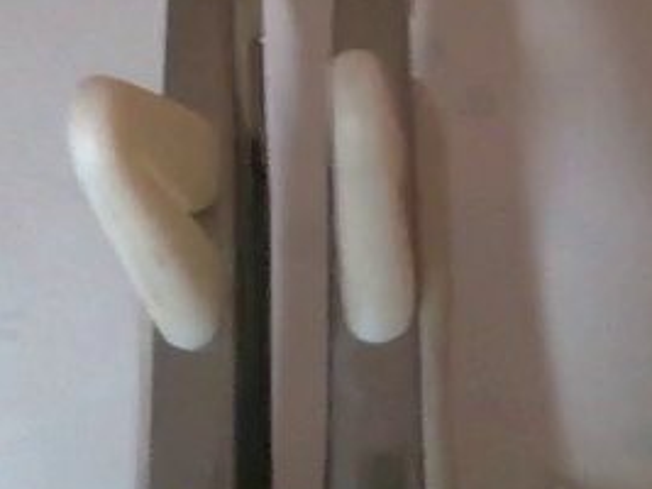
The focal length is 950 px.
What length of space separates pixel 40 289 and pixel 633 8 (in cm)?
10.6

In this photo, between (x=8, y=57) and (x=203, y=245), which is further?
(x=8, y=57)

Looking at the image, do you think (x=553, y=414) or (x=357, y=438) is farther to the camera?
(x=553, y=414)

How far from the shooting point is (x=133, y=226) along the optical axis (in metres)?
0.085

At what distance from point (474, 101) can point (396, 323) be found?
7.4 centimetres

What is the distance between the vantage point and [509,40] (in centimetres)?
15.6

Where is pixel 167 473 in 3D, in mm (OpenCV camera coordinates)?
(-14, 20, 84)

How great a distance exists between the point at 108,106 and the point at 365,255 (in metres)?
0.027

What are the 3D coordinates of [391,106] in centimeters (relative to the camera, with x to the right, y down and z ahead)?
(0.6, -1.4, 9.4)

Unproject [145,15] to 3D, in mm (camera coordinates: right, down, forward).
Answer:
(-30, -37, 154)

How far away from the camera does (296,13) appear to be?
15.3cm

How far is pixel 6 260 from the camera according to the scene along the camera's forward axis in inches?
5.76

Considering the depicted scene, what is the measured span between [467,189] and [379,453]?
0.075 m

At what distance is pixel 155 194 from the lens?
0.281ft

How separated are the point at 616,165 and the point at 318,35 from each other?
52 millimetres

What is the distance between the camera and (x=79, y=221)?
0.148 meters

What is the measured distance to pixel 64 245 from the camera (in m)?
0.147

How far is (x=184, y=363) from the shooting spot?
0.088 m

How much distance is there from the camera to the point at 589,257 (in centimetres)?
15.1

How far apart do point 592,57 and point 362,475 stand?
0.097 metres
